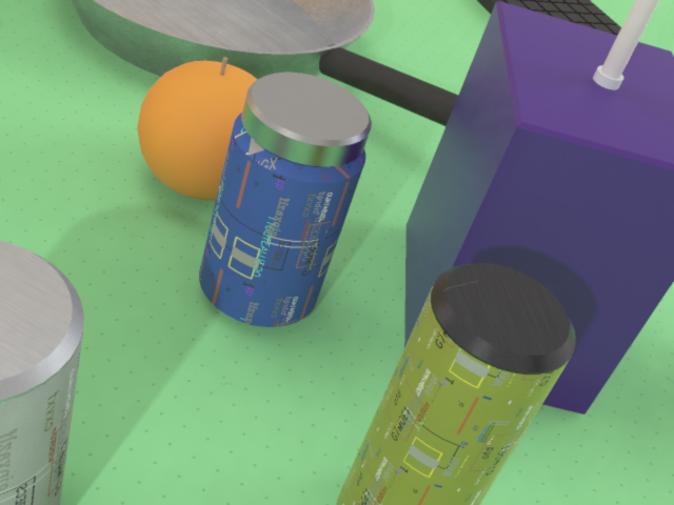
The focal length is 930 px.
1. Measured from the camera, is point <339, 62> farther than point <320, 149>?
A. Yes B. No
A
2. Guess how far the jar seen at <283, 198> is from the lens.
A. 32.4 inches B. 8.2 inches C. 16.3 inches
C
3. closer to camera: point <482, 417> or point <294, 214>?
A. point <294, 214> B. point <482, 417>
B
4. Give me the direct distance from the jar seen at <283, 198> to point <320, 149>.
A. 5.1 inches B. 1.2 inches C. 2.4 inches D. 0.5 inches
B
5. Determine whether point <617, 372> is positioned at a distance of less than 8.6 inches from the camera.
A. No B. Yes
A
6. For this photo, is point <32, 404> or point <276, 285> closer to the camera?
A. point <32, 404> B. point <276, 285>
A
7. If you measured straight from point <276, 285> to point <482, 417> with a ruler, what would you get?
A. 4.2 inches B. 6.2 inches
B
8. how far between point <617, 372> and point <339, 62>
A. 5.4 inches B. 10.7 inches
B
